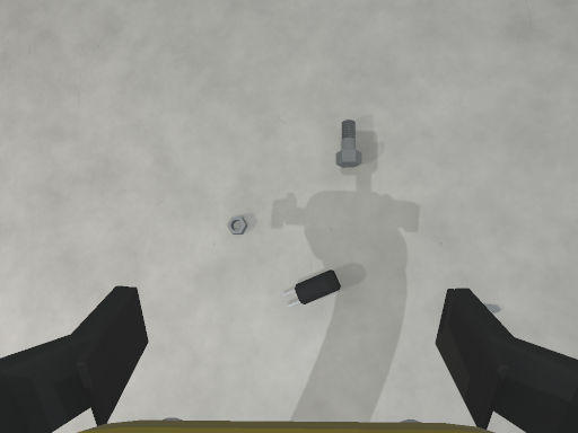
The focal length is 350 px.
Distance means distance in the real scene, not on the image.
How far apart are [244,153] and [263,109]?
0.06 m

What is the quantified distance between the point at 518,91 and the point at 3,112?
0.65 m

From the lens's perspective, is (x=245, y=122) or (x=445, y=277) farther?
(x=245, y=122)

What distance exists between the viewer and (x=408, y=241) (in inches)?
14.97

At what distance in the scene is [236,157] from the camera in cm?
42.3

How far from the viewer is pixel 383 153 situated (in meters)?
0.40

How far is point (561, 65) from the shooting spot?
38.8 centimetres

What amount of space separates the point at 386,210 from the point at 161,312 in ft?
0.93

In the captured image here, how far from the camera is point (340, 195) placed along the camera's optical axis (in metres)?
0.40

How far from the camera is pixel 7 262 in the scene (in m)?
0.44

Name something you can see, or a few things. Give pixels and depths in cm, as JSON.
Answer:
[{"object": "nut", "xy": [231, 226], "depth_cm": 40.3}, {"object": "bolt", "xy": [348, 147], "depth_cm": 38.5}, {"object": "plug", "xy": [316, 288], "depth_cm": 36.1}]

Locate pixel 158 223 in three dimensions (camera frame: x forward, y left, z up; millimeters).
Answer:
(423, 158, -9)

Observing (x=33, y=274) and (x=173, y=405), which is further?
(x=33, y=274)

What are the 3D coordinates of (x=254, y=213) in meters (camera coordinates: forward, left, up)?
(0.409, 0.040, 0.003)

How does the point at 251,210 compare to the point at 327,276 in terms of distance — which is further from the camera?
the point at 251,210

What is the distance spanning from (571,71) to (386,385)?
396 mm

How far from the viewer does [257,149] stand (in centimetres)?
42.1

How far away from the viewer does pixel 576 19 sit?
0.39 metres
